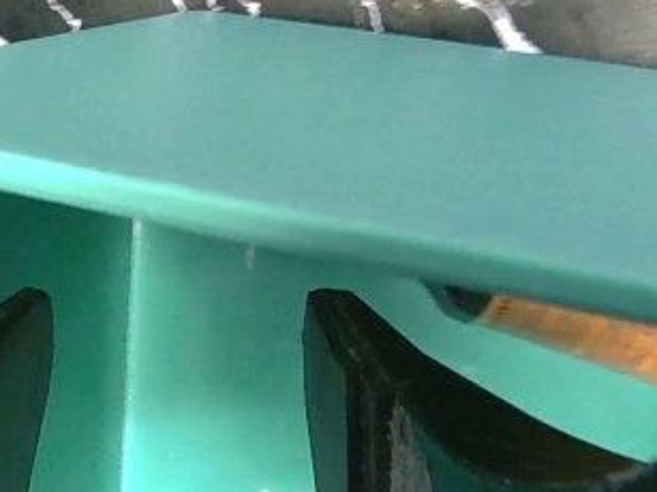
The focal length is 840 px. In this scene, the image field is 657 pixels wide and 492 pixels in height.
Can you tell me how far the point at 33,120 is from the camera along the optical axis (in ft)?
0.23

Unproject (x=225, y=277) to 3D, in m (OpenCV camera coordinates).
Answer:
(-0.024, 0.007, 0.195)

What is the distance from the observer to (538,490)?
0.163 feet

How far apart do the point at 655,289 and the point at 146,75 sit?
6.3 centimetres

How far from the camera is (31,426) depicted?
0.408ft

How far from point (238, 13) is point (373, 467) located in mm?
110

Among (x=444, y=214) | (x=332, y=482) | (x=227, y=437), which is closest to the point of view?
(x=444, y=214)

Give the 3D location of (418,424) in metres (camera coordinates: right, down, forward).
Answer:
(0.008, 0.017, 0.084)

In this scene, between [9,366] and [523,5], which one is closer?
[9,366]

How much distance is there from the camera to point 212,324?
0.657 feet

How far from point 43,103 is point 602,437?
14.8 centimetres

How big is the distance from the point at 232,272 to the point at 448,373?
98 mm

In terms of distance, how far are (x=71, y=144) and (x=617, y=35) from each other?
0.13 m

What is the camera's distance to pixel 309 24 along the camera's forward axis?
6.61 inches

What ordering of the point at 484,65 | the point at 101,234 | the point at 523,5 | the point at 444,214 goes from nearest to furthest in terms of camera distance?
the point at 444,214 < the point at 484,65 < the point at 523,5 < the point at 101,234

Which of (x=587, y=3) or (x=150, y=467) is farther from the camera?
(x=150, y=467)

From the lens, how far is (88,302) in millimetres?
184

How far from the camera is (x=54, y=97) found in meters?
0.08

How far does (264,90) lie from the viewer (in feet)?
0.32

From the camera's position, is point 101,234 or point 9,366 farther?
point 101,234

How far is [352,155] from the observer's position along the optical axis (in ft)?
0.24

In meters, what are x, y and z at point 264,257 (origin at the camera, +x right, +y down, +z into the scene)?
(-0.015, 0.003, 0.191)

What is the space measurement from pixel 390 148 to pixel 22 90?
3.7 centimetres
